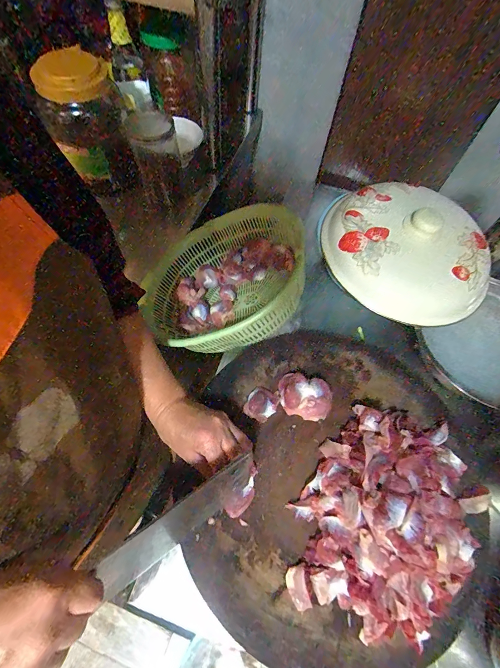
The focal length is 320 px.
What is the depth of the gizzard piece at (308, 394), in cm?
43.5
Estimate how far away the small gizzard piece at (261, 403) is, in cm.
43.7
